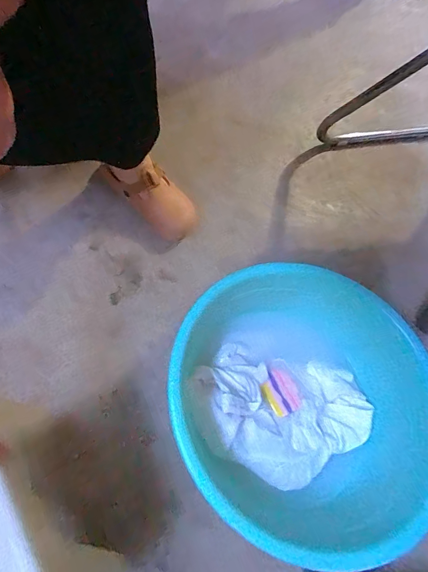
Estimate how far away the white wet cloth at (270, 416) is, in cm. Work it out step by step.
Edges: (198, 404), (373, 406)
Actual size ~ 27.2 cm
Size in pixels = sqrt((373 - 198)**2 + (406 - 404)**2) = 175 px
Focal length ~ 350 px
Depth = focal length * actual size / size in pixels = 350 * 27.2 / 175 = 54.4 cm
